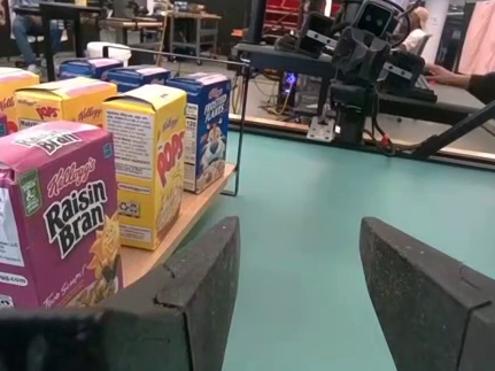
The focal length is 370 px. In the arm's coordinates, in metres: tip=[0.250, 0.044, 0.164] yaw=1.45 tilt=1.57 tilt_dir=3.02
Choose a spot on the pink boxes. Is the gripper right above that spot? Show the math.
Pink boxes: at (33, 227)
Spot straight below the gripper: below the picture
Offset right in the picture ≈ -0.108 m
Offset up in the picture ≈ 0.044 m
Picture right, in the arm's axes = (cos(yaw), sin(yaw)) = (cos(1.45), sin(1.45)) = (0.121, 0.993)
Picture up, in the arm's axes = (-sin(yaw), cos(yaw)) = (-0.993, 0.121)
Move = offset right × picture right + offset up × picture up = -0.108 × (0.121, 0.993) + 0.044 × (-0.993, 0.121) = (-0.057, -0.102) m
Target = tip + move = (0.250, 0.044) + (-0.057, -0.102) = (0.193, -0.058) m
Distance to move = √((-0.057)² + (-0.102)²) = 0.117 m
Lined up (within 0.02 m)? 0.117 ≥ 0.02, so no
